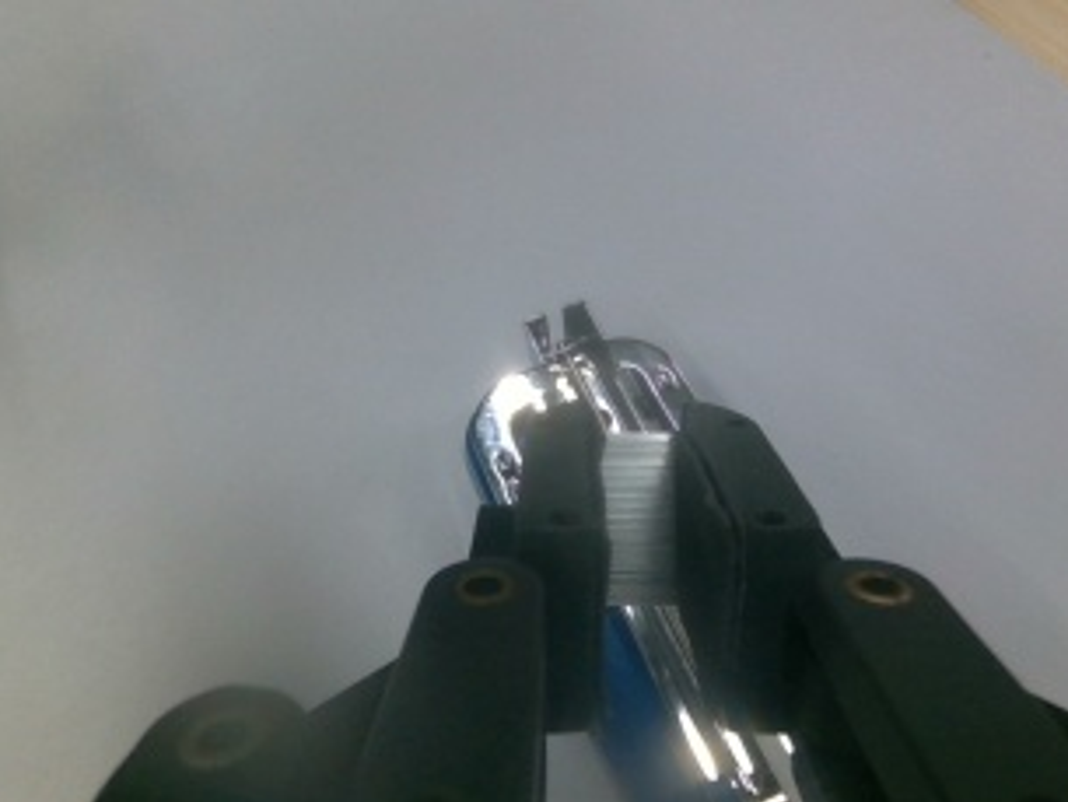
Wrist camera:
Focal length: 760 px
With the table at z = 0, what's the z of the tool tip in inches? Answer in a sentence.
I'd estimate 2.8 in.
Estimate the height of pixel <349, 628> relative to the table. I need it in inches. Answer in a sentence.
Its height is 0.0 in.
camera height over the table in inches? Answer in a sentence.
The camera is at 6.8 in.
